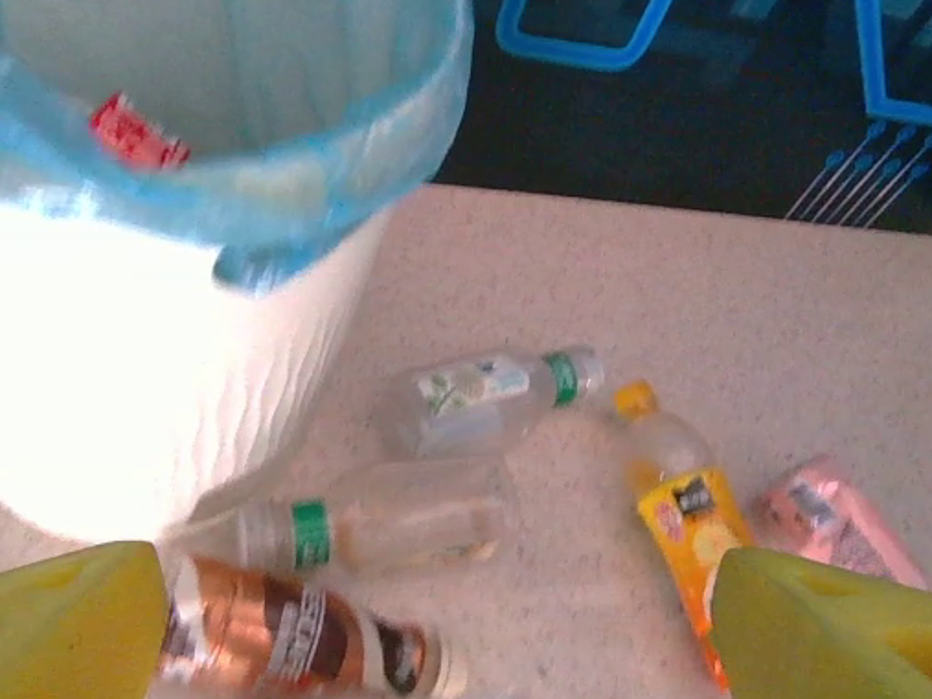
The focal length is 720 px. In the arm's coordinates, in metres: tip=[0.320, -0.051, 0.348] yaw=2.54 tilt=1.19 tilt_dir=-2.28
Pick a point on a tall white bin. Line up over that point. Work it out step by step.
Tall white bin: at (59, 359)
Spot straight below the gripper: below the picture
Gap right in the picture ≈ -0.097 m
Gap up in the picture ≈ 0.107 m
Picture right, in the arm's axes = (cos(yaw), sin(yaw)) = (cos(2.54), sin(2.54)) = (-0.824, 0.566)
Picture up, in the arm's axes = (-sin(yaw), cos(yaw)) = (-0.566, -0.824)
Move = gap right · picture right + gap up · picture up = -0.097 · (-0.824, 0.566) + 0.107 · (-0.566, -0.824) = (0.019, -0.143) m
Target = tip + move = (0.320, -0.051) + (0.019, -0.143) = (0.339, -0.194) m
Length of the move = √(0.019² + (-0.143)²) = 0.144 m
Lined up already (within 0.02 m)? 0.144 ≥ 0.02, so no
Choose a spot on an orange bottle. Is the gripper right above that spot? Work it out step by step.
Orange bottle: at (688, 525)
Spot straight below the gripper: below the picture
Gap right in the picture ≈ 0.241 m
Gap up in the picture ≈ 0.162 m
Picture right, in the arm's axes = (cos(yaw), sin(yaw)) = (cos(2.54), sin(2.54)) = (-0.824, 0.566)
Picture up, in the arm's axes = (-sin(yaw), cos(yaw)) = (-0.566, -0.824)
Move = gap right · picture right + gap up · picture up = 0.241 · (-0.824, 0.566) + 0.162 · (-0.566, -0.824) = (-0.290, 0.003) m
Target = tip + move = (0.320, -0.051) + (-0.290, 0.003) = (0.030, -0.048) m
Length of the move = √((-0.290)² + 0.003²) = 0.290 m
Lined up (within 0.02 m)? 0.290 ≥ 0.02, so no
